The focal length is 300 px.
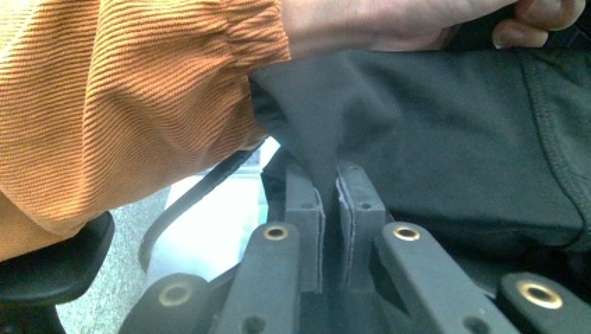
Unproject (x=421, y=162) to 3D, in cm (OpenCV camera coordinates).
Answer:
(6.6, -0.2, 15.7)

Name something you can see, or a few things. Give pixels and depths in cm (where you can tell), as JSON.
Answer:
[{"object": "orange sleeve", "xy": [119, 105]}, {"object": "cloth", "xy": [446, 131], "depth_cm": 15.8}]

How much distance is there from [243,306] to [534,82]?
0.617ft

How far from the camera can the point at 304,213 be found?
0.08m

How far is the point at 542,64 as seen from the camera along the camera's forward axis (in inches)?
6.33

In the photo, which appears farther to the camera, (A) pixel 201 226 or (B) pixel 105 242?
(A) pixel 201 226

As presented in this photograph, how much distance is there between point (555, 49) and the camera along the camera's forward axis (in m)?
0.16

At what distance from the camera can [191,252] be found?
0.31 metres

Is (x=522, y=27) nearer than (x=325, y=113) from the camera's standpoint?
No

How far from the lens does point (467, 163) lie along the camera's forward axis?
157 millimetres

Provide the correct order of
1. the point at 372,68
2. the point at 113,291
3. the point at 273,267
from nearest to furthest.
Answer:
the point at 273,267 → the point at 372,68 → the point at 113,291

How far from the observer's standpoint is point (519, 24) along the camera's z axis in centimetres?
14.3

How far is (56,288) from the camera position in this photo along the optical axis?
21.3cm

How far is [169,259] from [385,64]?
0.888 feet

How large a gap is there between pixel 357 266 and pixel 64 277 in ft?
0.78

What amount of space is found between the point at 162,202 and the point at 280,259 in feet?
4.07

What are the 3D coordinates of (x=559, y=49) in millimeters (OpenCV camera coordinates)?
(141, -62, 160)

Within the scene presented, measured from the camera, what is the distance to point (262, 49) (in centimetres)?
12.8
